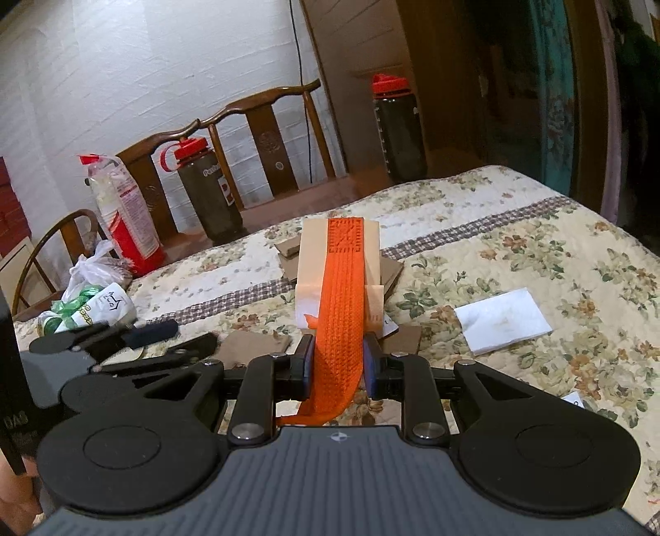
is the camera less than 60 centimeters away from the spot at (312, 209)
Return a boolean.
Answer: True
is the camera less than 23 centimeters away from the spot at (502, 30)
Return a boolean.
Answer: False
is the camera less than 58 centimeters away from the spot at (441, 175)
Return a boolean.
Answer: True
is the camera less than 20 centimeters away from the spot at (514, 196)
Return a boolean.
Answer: False
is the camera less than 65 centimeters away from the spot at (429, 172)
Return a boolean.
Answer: True
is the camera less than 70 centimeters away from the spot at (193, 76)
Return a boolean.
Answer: False
